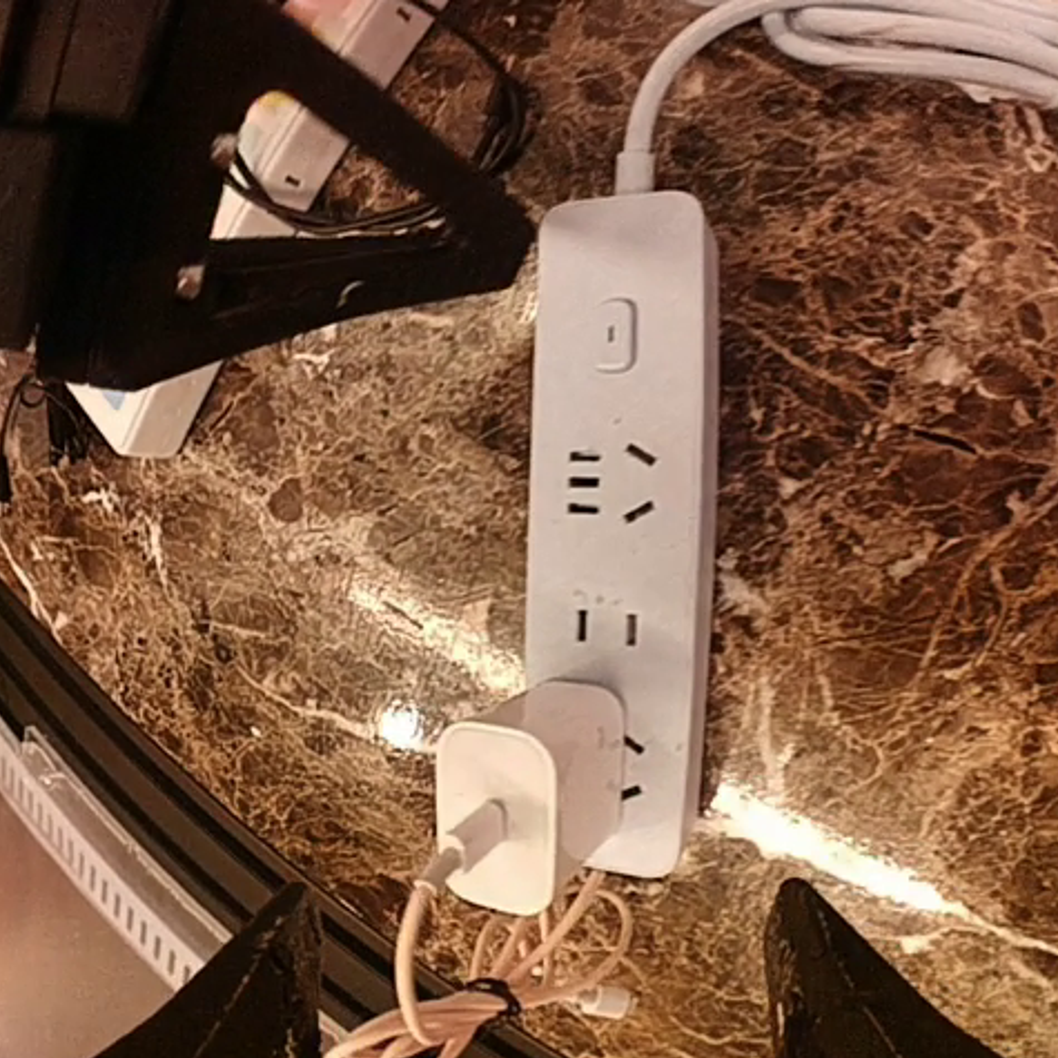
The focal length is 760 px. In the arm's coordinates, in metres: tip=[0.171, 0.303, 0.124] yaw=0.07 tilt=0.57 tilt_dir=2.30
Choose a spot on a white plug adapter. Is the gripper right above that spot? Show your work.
White plug adapter: pixel (540, 758)
Spot straight below the gripper: (682, 751)
Error right in the image ≈ -0.019 m
Error up in the image ≈ 0.009 m
Image right, in the arm's axes = (cos(yaw), sin(yaw)) = (cos(0.07), sin(0.07)) = (0.998, 0.070)
Image up, in the arm's axes = (-sin(yaw), cos(yaw)) = (-0.070, 0.998)
Move = error right * image right + error up * image up = -0.019 * (0.998, 0.070) + 0.009 * (-0.070, 0.998) = (-0.020, 0.008) m
New position = tip + move = (0.171, 0.303) + (-0.020, 0.008) = (0.151, 0.311) m
Distance to move = sqrt((-0.020)^2 + 0.008^2) = 0.022 m
Lined up (within 0.02 m)? 0.022 >= 0.02, so no
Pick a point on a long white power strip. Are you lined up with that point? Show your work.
Long white power strip: pixel (290, 150)
Spot straight below the gripper: (682, 751)
Error right in the image ≈ -0.129 m
Error up in the image ≈ 0.184 m
Image right, in the arm's axes = (cos(yaw), sin(yaw)) = (cos(0.07), sin(0.07)) = (0.998, 0.070)
Image up, in the arm's axes = (-sin(yaw), cos(yaw)) = (-0.070, 0.998)
Move = error right * image right + error up * image up = -0.129 * (0.998, 0.070) + 0.184 * (-0.070, 0.998) = (-0.142, 0.175) m
New position = tip + move = (0.171, 0.303) + (-0.142, 0.175) = (0.029, 0.478) m
Distance to move = sqrt((-0.142)^2 + 0.175^2) = 0.225 m
Lined up (within 0.02 m)? 0.225 >= 0.02, so no
